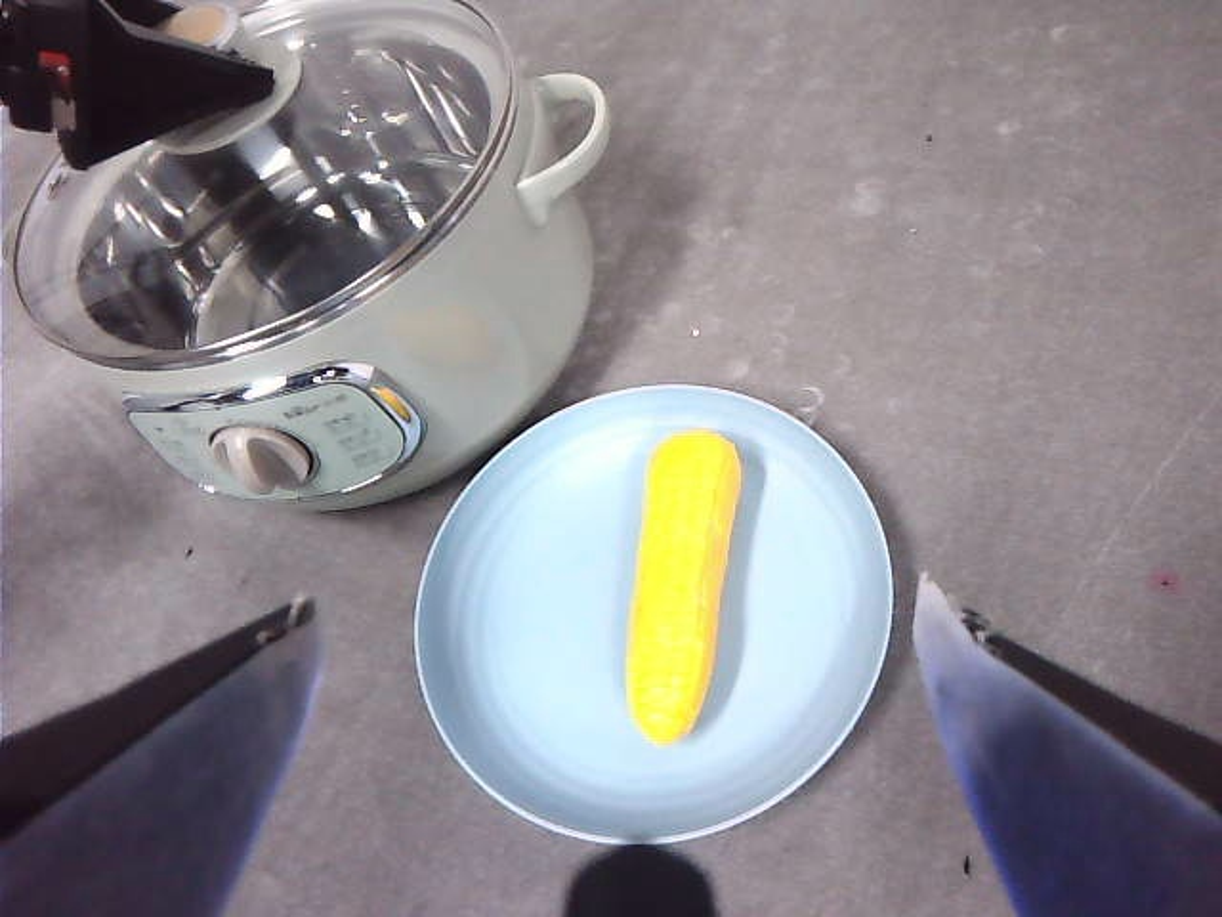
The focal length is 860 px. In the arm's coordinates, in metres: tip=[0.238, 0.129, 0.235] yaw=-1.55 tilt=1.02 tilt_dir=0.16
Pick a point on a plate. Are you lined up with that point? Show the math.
Plate: pixel (535, 633)
Spot straight below the gripper: (749, 886)
Gap right in the image: about -0.085 m
Gap up in the image: about 0.100 m
Image right, in the arm's axes = (cos(yaw), sin(yaw)) = (cos(-1.55), sin(-1.55)) = (0.021, -1.000)
Image up, in the arm's axes = (-sin(yaw), cos(yaw)) = (1.000, 0.021)
Move = gap right * image right + gap up * image up = -0.085 * (0.021, -1.000) + 0.100 * (1.000, 0.021) = (0.098, 0.087) m
Target = tip + move = (0.238, 0.129) + (0.098, 0.087) = (0.336, 0.216) m
Length of the move = sqrt(0.098^2 + 0.087^2) = 0.131 m
Lined up (within 0.02 m)? 0.131 >= 0.02, so no
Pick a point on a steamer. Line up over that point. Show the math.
Steamer: pixel (480, 308)
Spot straight below the gripper: (749, 886)
Gap right in the image: about -0.088 m
Gap up in the image: about 0.204 m
Image right, in the arm's axes = (cos(yaw), sin(yaw)) = (cos(-1.55), sin(-1.55)) = (0.021, -1.000)
Image up, in the arm's axes = (-sin(yaw), cos(yaw)) = (1.000, 0.021)
Move = gap right * image right + gap up * image up = -0.088 * (0.021, -1.000) + 0.204 * (1.000, 0.021) = (0.202, 0.092) m
Target = tip + move = (0.238, 0.129) + (0.202, 0.092) = (0.440, 0.221) m
Length of the move = sqrt(0.202^2 + 0.092^2) = 0.222 m
Lined up before the move (within 0.02 m)? 0.222 >= 0.02, so no
